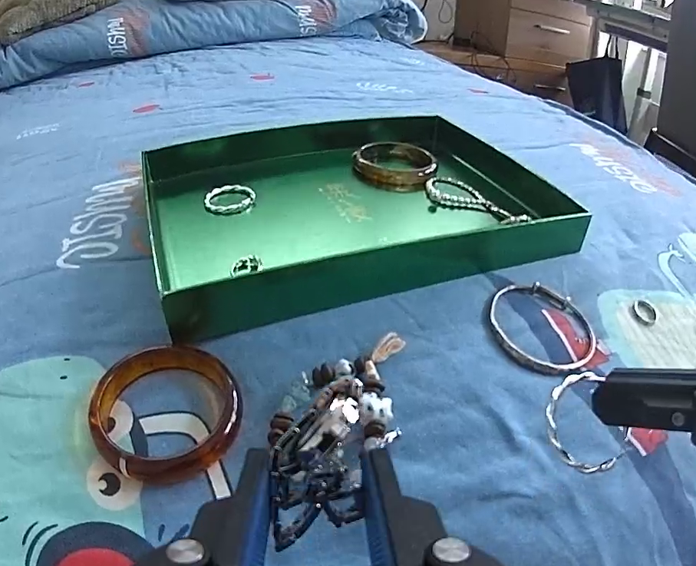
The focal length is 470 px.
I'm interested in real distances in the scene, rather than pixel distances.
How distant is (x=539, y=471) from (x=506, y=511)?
0.03m

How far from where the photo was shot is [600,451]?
199mm

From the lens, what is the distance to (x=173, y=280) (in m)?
0.28

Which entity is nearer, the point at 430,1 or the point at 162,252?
the point at 162,252

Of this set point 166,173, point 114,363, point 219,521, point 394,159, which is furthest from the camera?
point 394,159

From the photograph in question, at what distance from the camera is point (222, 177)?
1.308 feet

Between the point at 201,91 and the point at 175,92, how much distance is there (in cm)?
4.9

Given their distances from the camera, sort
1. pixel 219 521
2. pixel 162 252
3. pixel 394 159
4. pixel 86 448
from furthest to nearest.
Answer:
1. pixel 394 159
2. pixel 162 252
3. pixel 86 448
4. pixel 219 521

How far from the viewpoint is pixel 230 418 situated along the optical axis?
20.2 centimetres

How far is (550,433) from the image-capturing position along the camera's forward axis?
0.684 ft

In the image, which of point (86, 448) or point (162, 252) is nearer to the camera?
point (86, 448)

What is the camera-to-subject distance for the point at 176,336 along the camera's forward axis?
0.769 feet

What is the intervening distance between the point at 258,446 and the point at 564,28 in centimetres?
212.4

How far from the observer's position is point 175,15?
44.27 inches

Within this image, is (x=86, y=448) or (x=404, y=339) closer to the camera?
(x=86, y=448)

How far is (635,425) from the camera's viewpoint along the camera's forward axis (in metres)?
0.14

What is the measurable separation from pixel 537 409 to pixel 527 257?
0.13 metres

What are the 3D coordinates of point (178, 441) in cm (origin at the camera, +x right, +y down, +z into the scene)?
(-7.8, 7.2, 19.8)

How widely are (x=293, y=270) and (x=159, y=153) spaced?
226mm

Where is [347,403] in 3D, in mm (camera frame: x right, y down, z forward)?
(0, 33, 126)

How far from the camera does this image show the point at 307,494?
105 mm

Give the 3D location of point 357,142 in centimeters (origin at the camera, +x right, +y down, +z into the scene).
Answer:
(1.0, -14.0, 45.7)

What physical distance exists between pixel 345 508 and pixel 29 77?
145.2cm
